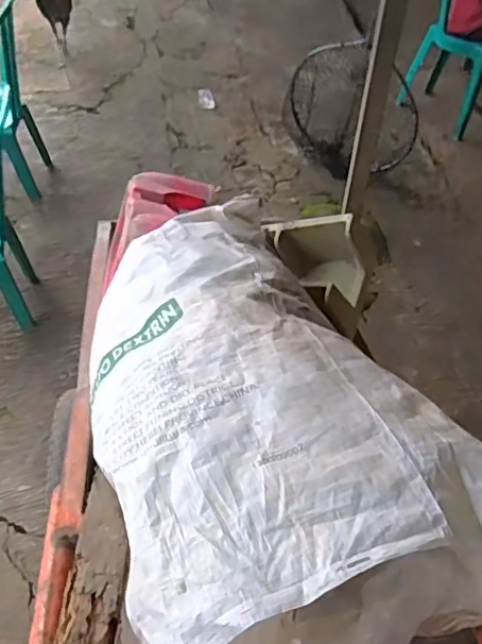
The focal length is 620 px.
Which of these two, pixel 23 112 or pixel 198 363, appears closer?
pixel 198 363

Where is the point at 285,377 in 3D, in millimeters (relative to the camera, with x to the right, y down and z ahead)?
(45, 57, 621)

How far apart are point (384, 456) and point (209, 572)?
183mm

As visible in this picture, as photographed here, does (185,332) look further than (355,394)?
Yes

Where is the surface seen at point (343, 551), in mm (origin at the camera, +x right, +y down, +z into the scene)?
(81, 181, 471)

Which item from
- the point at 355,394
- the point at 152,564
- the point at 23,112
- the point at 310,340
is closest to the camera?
the point at 152,564

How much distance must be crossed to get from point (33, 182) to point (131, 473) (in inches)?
91.01

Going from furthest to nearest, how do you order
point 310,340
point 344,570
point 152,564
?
point 310,340
point 152,564
point 344,570

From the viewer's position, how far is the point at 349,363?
64.7 cm

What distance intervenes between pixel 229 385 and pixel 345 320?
0.467 m

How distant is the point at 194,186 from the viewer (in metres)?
1.296

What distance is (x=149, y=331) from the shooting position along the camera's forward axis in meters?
0.779

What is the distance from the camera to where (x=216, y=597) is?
46.0 centimetres

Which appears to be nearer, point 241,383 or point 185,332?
point 241,383

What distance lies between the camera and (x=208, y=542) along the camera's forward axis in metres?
0.499

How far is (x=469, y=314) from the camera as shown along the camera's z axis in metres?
2.151

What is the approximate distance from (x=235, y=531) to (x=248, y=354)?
0.698ft

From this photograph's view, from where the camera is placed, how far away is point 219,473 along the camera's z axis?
1.803ft

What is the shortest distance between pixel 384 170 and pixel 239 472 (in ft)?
8.251

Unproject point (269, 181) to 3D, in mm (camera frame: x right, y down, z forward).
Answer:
(126, -620, 2843)

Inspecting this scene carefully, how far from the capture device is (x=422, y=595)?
0.613 meters

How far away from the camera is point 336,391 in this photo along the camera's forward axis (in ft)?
1.985

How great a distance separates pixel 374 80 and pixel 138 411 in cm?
189.5
